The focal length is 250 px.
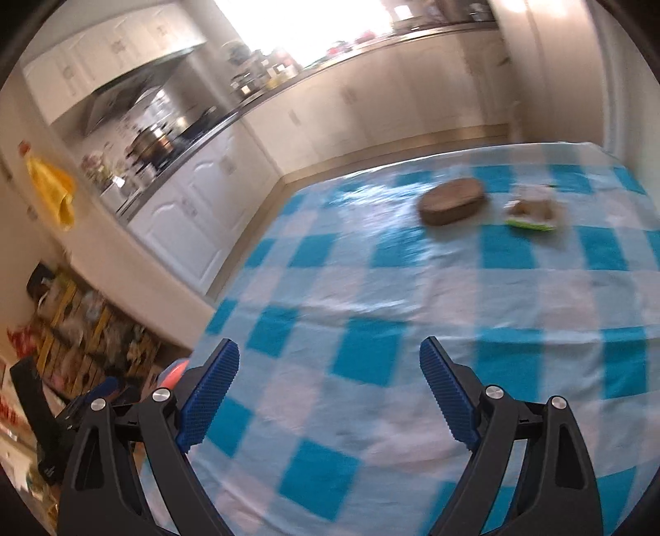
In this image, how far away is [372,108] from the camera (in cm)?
137.1

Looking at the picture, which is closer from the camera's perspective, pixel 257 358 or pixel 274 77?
pixel 257 358

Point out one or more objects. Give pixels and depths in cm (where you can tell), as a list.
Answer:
- table (392, 297): 22.8 cm
- round brown wooden mat (451, 202): 24.3 cm
- cluttered rack (83, 325)
- bin (175, 371)

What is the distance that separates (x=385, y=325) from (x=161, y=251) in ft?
4.626

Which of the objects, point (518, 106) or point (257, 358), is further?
point (518, 106)

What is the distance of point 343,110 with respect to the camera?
1.435 m

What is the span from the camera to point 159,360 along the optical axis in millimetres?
1224

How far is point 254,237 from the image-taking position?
182.5 cm

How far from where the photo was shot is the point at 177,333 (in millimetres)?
1003

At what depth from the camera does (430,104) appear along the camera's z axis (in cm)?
122.0

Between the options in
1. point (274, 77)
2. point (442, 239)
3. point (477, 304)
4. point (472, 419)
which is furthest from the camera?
point (274, 77)

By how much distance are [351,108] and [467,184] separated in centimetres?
151.8

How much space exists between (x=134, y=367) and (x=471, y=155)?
170.3cm

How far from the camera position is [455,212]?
238 millimetres

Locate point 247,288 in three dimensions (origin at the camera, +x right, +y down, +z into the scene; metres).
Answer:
(-0.117, 0.020, 0.338)

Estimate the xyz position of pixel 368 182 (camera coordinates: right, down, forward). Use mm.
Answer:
(57, -143, 375)

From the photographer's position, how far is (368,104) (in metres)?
1.353

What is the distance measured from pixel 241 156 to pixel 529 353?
1957 millimetres
